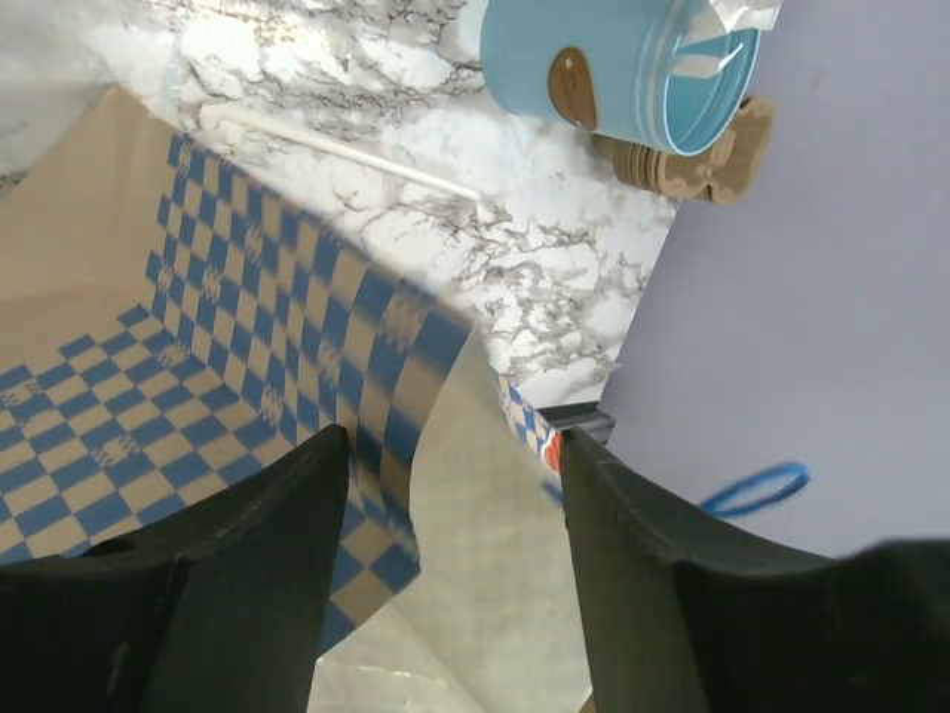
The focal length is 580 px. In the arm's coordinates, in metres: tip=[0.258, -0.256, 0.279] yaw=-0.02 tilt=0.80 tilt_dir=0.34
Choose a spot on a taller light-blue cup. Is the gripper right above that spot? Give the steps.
Taller light-blue cup: at (582, 63)
Spot straight below the gripper: (122, 193)
Offset right in the picture ≈ 0.255 m
Offset up in the picture ≈ 0.045 m
Picture right, in the arm's axes = (cos(yaw), sin(yaw)) = (cos(-0.02), sin(-0.02)) = (1.000, -0.020)
Picture up, in the arm's axes = (-sin(yaw), cos(yaw)) = (0.020, 1.000)
Move = offset right × picture right + offset up × picture up = 0.255 × (1.000, -0.020) + 0.045 × (0.020, 1.000) = (0.256, 0.040) m
New position = tip + move = (0.258, -0.256) + (0.256, 0.040) = (0.514, -0.216) m
Length of the move = √(0.256² + 0.040²) = 0.259 m
Lined up (within 0.02 m)? 0.259 ≥ 0.02, so no
